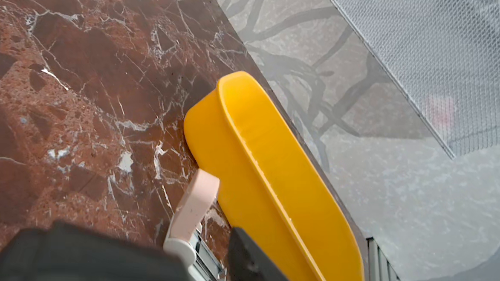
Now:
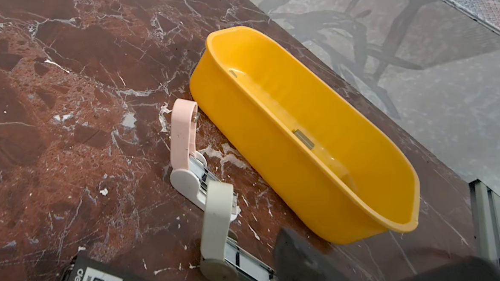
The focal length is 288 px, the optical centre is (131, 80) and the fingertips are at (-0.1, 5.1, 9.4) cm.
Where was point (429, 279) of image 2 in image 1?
out of view
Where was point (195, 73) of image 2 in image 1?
[192, 112]
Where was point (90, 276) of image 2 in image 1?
out of view
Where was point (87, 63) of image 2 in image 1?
[87, 80]
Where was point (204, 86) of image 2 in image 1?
[203, 134]
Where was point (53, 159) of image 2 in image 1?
[44, 214]
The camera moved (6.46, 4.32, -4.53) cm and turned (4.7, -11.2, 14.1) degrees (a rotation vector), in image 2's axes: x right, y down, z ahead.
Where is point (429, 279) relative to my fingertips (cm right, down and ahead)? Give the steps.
Match in image 1: out of view, so can't triangulate
Estimated depth ≈ 13.2 cm
Right of the camera ≈ 13.7 cm
Down from the camera ≈ 8.6 cm
Offset = (right, down, depth) - fingertips = (13.7, 8.6, 13.2) - (-0.1, 5.1, 9.4) = (13.8, 3.5, 3.8) cm
Between the fingers? no
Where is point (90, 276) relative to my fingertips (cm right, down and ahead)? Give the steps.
Match in image 1: out of view, so can't triangulate
Estimated depth ≈ 15.0 cm
Right of the camera ≈ -2.2 cm
Down from the camera ≈ 9.6 cm
Offset = (right, down, depth) - fingertips = (-2.2, 9.6, 15.0) - (-0.1, 5.1, 9.4) = (-2.1, 4.5, 5.6) cm
Between the fingers? no
